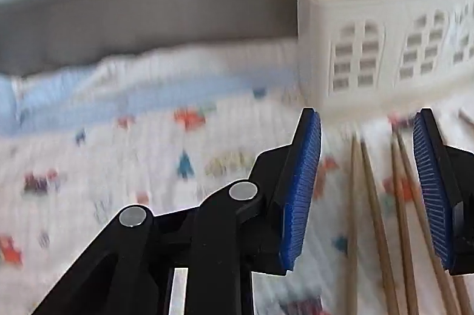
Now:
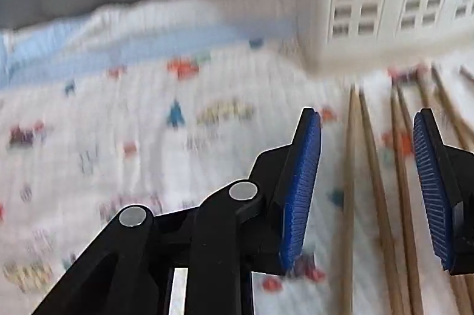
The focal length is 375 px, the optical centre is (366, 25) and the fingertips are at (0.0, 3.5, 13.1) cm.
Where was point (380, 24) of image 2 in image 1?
[379, 75]
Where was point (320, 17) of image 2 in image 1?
[320, 71]
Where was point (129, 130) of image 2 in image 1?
[141, 180]
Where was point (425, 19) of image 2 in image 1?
[423, 68]
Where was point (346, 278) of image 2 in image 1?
out of view
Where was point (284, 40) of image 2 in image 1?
[286, 88]
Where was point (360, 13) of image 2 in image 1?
[359, 67]
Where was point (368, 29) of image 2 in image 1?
[367, 82]
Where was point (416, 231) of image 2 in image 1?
[416, 271]
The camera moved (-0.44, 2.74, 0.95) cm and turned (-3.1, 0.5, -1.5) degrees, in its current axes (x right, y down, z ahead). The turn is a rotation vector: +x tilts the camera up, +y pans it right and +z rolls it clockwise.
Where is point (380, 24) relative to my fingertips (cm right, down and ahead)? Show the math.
Same point in image 1: (379, 75)
Lens distortion: small
With the camera's turn undone = (379, 75) rotated by (3.1, -0.5, 1.5) degrees = (375, 55)
Disparity in y = 55 - 24 = 31 px
Pixels from centre = 55 - 25 = 30 px
Depth = (focal length × move down - pixels from centre × move ahead) / disparity = (375 × 2.74 - 30 × 0.95) / 31 = (1027.5 - 28.5) / 31 = 999 / 31 = 32.2 cm
Right of the camera = (x - centre x) × depth / focal length = (380 - 366) × 32.2 / 375 = 1.2 cm
Down from the camera = (y - centre y) × depth / focal length = (24 - 25) × 32.2 / 375 = -0.1 cm
Offset = (right, down, depth) - fingertips = (1.2, -0.1, 32.2) - (0.0, 3.5, 13.1) = (1.2, -3.6, 19.1) cm
Is that point where the fingertips would close? no
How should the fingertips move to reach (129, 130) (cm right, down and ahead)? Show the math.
Same point in image 1: (141, 180)
Lens distortion: too large to triangulate
Depth by eye ≈ 25.3 cm
Right of the camera ≈ -19.4 cm
Down from the camera ≈ 8.6 cm
Offset = (right, down, depth) - fingertips = (-19.4, 8.6, 25.3) - (0.0, 3.5, 13.1) = (-19.4, 5.1, 12.2) cm
Is that point where the fingertips would close? no
